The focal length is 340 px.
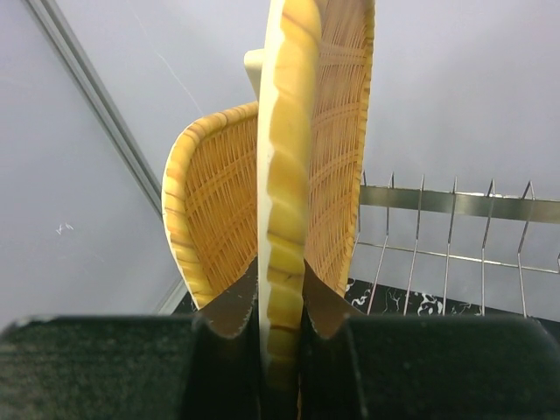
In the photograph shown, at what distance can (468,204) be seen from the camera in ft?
1.081

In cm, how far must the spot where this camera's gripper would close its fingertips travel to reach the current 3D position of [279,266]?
7.0

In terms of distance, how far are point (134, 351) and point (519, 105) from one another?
0.448 meters

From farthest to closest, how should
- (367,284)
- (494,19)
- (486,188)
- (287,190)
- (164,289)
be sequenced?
1. (164,289)
2. (367,284)
3. (486,188)
4. (494,19)
5. (287,190)

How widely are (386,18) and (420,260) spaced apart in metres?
0.402

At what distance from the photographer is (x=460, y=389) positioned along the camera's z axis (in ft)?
0.097

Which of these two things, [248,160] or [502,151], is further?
[502,151]

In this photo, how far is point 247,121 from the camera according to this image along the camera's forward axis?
0.232 m

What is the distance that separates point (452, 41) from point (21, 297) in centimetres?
70.4

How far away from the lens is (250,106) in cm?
23.4

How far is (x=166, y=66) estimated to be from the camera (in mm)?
512

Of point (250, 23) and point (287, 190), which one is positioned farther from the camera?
point (250, 23)

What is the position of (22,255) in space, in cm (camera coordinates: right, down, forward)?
(-41.8, 6.7, 54.2)

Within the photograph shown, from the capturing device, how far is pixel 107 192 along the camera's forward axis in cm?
66.2

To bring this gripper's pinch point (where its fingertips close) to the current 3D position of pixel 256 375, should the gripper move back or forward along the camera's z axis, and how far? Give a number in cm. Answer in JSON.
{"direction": "back", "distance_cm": 6.9}

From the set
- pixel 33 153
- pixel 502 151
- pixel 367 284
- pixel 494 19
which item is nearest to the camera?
pixel 494 19

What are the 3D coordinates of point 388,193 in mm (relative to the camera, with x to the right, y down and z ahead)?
(109, -21, 358)

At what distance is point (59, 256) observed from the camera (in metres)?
0.595

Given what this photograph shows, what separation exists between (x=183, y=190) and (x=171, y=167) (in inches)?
0.50

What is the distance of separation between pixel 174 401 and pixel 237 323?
0.131 ft

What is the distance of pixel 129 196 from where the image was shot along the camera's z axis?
709mm

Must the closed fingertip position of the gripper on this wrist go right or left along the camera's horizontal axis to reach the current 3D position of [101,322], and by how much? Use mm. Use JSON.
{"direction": "left", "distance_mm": 17}

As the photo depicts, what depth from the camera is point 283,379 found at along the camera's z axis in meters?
0.087

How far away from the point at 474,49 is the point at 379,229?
311 millimetres

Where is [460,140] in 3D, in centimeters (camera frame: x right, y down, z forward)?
(21.8, -9.0, 41.9)

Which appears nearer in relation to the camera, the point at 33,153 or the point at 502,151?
the point at 502,151

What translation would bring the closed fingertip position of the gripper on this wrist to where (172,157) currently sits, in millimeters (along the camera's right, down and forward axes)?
(-54, -48, 23)
